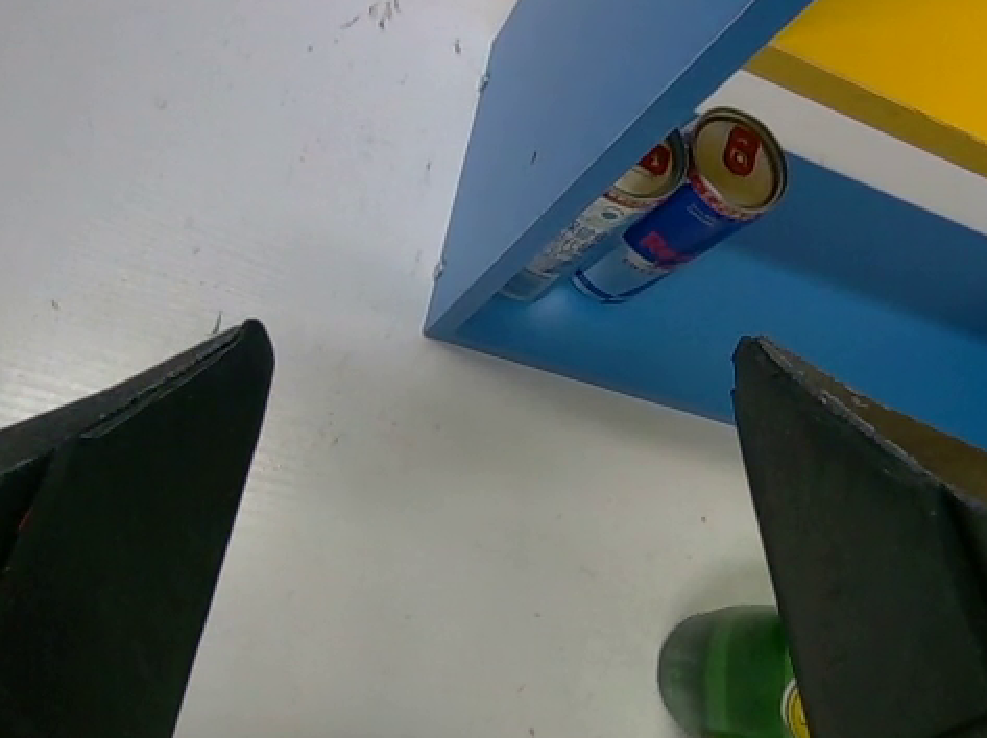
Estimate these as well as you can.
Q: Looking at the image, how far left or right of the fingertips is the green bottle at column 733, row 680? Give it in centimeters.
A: right by 9.5
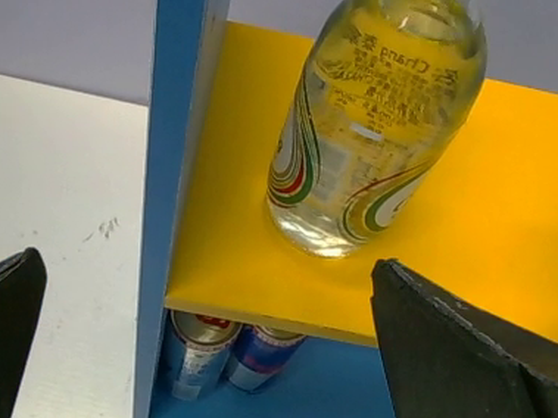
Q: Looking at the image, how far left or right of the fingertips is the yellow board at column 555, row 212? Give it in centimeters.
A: right by 19.3
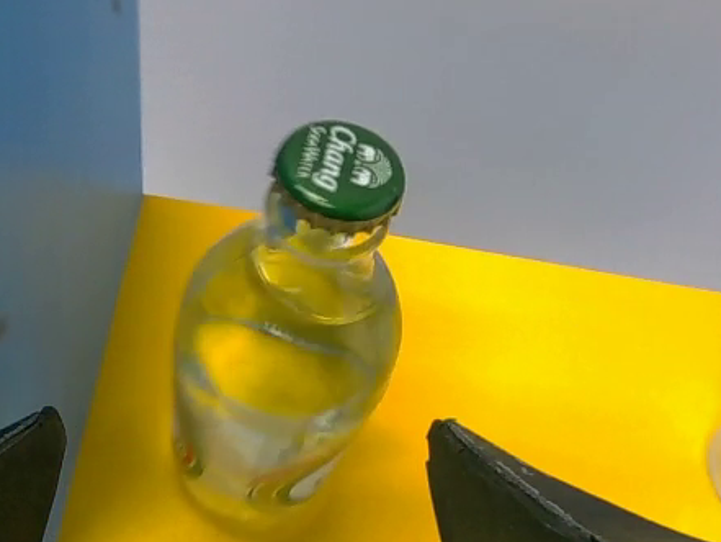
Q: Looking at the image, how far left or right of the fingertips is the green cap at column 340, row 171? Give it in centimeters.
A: right by 2.0
